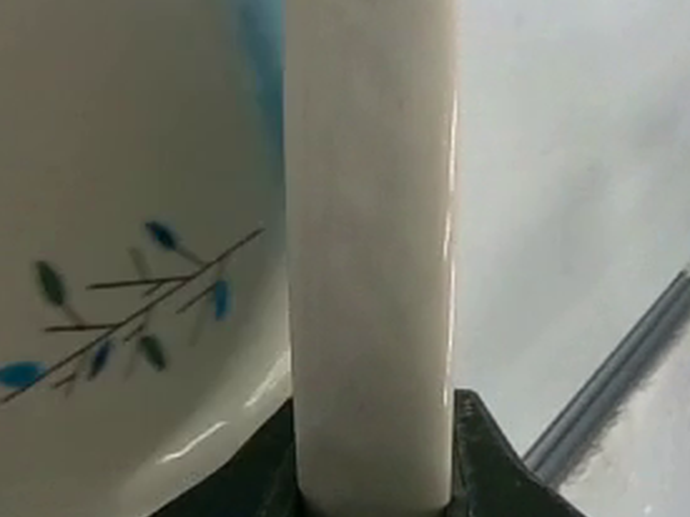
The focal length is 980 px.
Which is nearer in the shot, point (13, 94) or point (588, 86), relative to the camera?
point (13, 94)

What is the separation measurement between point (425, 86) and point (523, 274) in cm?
38.4

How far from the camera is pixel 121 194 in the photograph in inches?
10.81

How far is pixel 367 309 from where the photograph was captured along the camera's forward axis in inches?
3.66

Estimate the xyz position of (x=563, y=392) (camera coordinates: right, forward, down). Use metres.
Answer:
(0.117, 0.516, 0.072)

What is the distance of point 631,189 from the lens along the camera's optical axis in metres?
0.548

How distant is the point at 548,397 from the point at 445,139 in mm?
431

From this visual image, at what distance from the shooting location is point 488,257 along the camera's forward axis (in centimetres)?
43.5

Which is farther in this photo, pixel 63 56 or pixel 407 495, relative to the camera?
pixel 63 56

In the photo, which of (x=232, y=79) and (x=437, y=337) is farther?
(x=232, y=79)

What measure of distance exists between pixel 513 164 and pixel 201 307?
190mm

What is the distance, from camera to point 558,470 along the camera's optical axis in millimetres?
523

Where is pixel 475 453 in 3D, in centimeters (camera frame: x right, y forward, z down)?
(1.5, 11.2, 2.2)

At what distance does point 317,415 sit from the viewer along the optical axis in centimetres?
9.7

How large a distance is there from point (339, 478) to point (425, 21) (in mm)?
45

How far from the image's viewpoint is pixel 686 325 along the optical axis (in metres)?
0.635

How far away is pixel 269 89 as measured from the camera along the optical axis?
31.4cm

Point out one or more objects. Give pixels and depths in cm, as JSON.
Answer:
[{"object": "cream-and-blue plate", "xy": [367, 66], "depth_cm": 8.8}]
